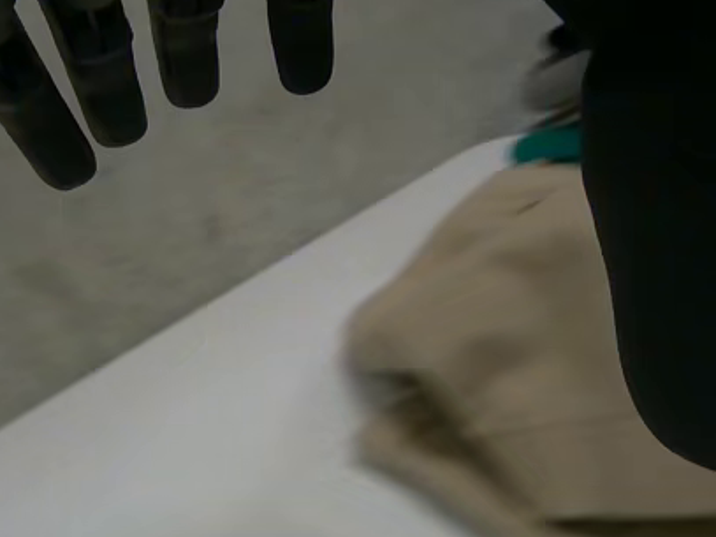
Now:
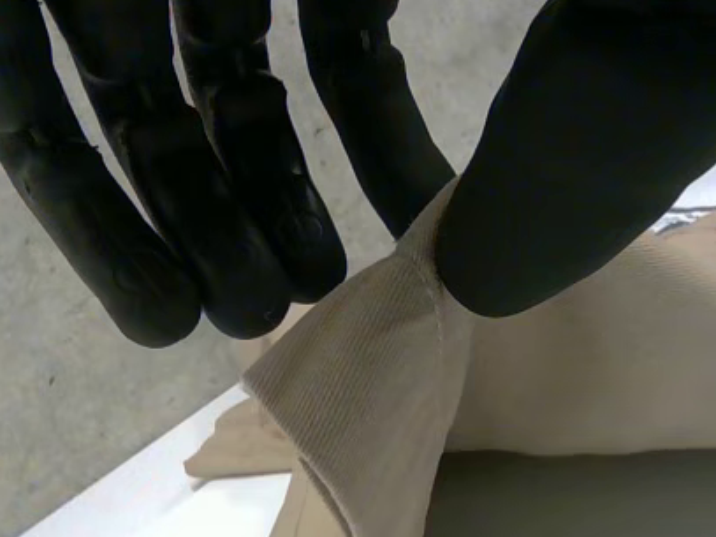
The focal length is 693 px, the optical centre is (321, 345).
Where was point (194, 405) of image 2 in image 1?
out of view
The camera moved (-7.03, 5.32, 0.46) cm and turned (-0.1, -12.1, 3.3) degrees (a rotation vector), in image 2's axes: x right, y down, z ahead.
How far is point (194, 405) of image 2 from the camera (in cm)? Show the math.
Match in image 1: out of view, so can't triangulate
Estimated depth ≈ 67.5 cm
